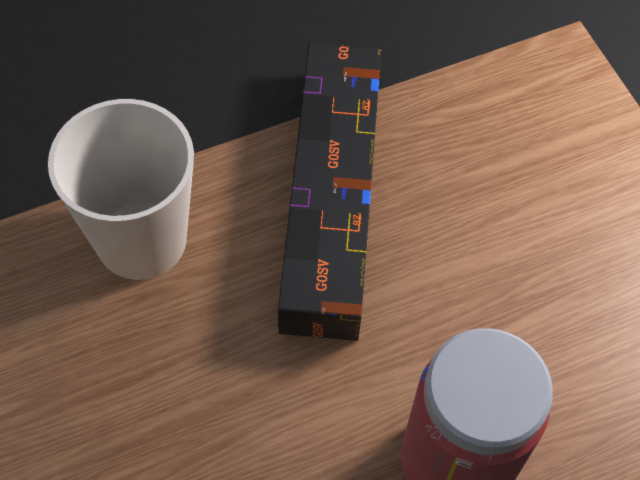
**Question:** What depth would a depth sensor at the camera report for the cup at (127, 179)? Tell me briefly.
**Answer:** Depth: 25.7 inches.

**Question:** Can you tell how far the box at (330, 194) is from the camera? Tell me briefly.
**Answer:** Approximately 25.2 inches.

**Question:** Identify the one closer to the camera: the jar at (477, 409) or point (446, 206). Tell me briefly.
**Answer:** I'd say the jar at (477, 409).

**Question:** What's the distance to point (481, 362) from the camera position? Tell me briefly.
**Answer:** Depth: 19.9 inches.

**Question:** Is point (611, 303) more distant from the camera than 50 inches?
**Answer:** no

